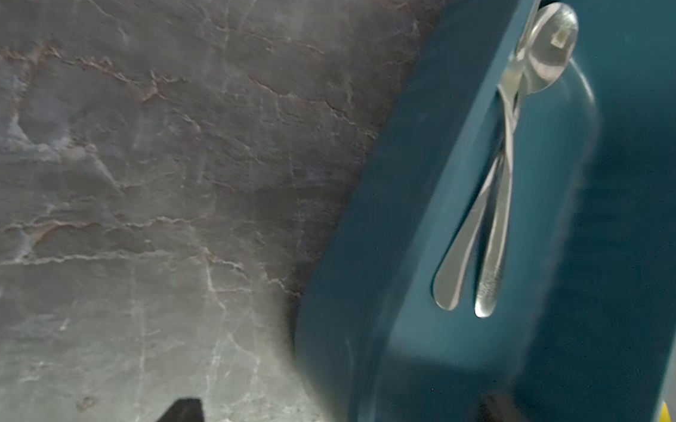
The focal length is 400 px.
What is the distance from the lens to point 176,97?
134 mm

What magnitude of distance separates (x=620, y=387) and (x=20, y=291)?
9.67 inches

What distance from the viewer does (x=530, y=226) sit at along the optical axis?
0.242m

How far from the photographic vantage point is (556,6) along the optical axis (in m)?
0.207

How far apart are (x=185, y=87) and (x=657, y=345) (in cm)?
23.2

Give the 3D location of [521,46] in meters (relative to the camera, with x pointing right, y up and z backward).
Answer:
(0.096, 0.081, -0.210)

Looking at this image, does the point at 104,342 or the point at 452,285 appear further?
the point at 452,285

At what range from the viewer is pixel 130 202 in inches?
5.10

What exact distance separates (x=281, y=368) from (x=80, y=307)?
74 mm

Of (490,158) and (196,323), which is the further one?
(490,158)

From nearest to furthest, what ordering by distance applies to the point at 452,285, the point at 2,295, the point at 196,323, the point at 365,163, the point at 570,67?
the point at 2,295 < the point at 196,323 < the point at 365,163 < the point at 452,285 < the point at 570,67

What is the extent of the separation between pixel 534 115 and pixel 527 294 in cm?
9.9

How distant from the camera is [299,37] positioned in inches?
6.12

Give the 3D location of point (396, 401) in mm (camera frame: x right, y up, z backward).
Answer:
(27, -81, -190)

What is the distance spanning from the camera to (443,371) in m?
0.206

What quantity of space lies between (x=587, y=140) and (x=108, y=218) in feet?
0.877

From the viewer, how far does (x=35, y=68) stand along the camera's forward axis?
0.114 meters

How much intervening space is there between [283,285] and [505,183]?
0.415ft

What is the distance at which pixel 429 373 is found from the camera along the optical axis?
0.659ft

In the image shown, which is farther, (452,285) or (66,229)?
(452,285)

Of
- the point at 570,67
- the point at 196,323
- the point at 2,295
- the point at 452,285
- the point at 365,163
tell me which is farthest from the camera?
the point at 570,67

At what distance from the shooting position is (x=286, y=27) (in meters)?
0.153

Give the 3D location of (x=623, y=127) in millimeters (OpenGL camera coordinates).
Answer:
(174, 48, -246)
